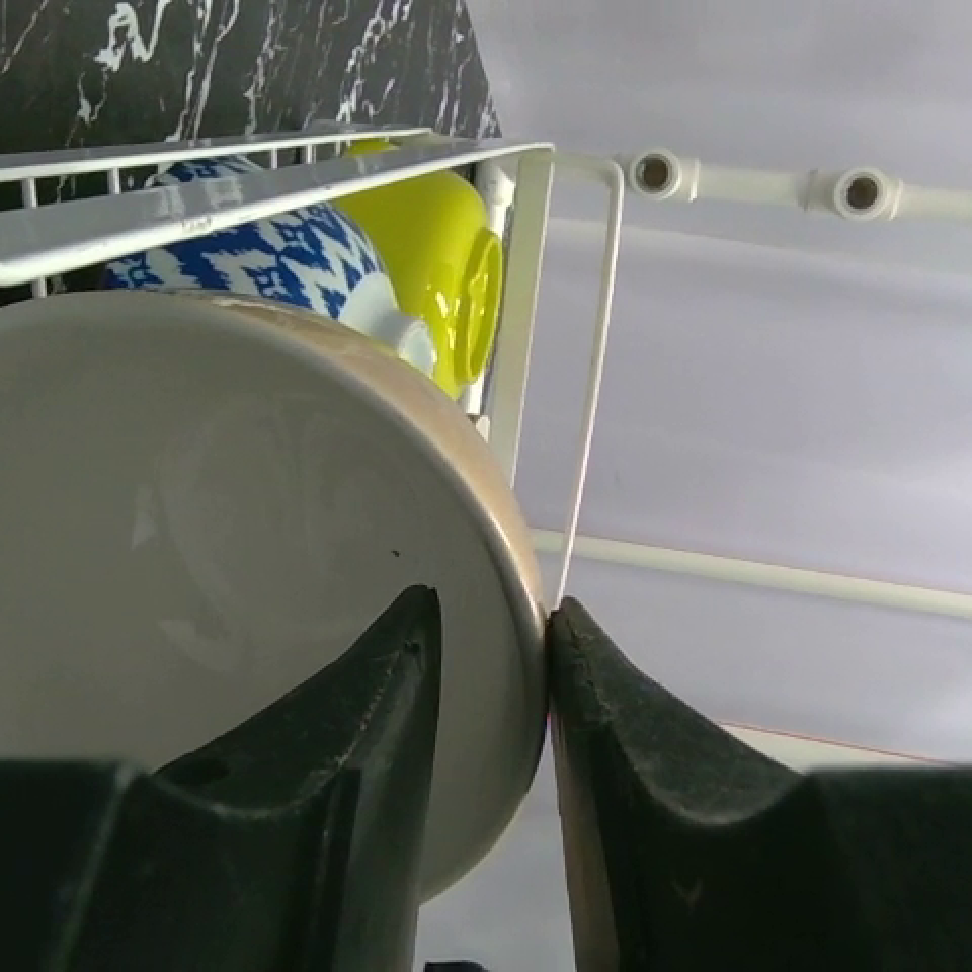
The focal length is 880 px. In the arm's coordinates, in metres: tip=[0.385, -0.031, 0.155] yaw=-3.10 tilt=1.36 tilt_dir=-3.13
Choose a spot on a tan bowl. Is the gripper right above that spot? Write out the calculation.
Tan bowl: pixel (167, 545)
Spot straight below the gripper: (79, 521)
Gap right in the picture ≈ 0.005 m
Gap up in the picture ≈ -0.011 m
Picture right, in the arm's axes = (cos(yaw), sin(yaw)) = (cos(-3.10), sin(-3.10)) = (-0.999, -0.042)
Picture up, in the arm's axes = (-sin(yaw), cos(yaw)) = (0.042, -0.999)
Move = gap right × picture right + gap up × picture up = 0.005 × (-0.999, -0.042) + (-0.011) × (0.042, -0.999) = (-0.005, 0.011) m
New position = tip + move = (0.385, -0.031) + (-0.005, 0.011) = (0.380, -0.020) m
Length of the move = √((-0.005)² + 0.011²) = 0.012 m
Lined up (within 0.02 m)? 0.012 < 0.02, so yes
